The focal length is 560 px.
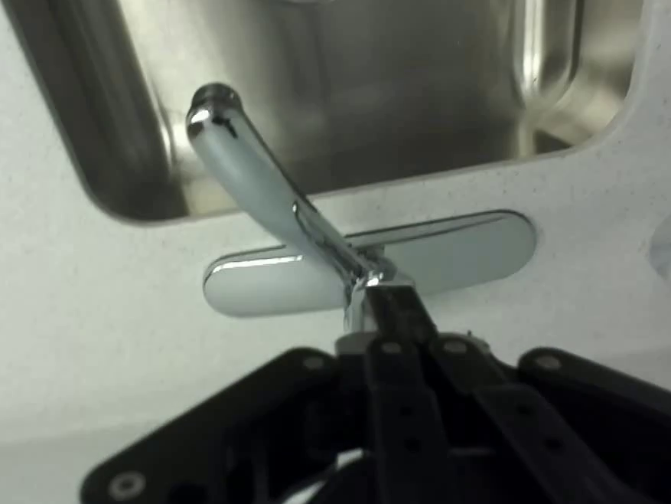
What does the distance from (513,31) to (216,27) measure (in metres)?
0.253

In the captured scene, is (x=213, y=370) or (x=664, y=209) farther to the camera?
(x=213, y=370)

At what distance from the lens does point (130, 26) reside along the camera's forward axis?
0.460m

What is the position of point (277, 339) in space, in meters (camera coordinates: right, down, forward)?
(-0.050, 0.075, 0.477)

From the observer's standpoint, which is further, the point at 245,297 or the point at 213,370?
the point at 213,370

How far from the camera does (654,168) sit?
1.387 ft

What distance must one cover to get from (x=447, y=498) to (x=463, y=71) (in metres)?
0.487

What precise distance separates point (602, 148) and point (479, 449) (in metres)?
0.361

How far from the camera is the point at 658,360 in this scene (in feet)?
1.668

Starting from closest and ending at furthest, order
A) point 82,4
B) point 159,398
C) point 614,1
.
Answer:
point 614,1
point 82,4
point 159,398

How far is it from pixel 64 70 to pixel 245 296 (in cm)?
21.6

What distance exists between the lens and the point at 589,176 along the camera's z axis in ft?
1.379

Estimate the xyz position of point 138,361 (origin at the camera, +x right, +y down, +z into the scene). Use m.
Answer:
(-0.170, 0.094, 0.469)

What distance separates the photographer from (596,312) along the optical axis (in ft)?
1.633

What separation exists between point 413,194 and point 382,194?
0.074 feet

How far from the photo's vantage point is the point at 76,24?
17.05 inches

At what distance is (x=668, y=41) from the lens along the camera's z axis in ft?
1.224

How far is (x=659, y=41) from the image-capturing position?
372 millimetres

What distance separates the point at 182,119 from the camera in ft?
1.655

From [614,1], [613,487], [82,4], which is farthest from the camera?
[82,4]

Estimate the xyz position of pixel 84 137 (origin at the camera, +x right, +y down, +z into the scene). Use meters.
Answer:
(-0.187, -0.085, 0.403)

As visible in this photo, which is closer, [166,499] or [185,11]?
[166,499]

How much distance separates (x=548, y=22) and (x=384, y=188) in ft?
0.692
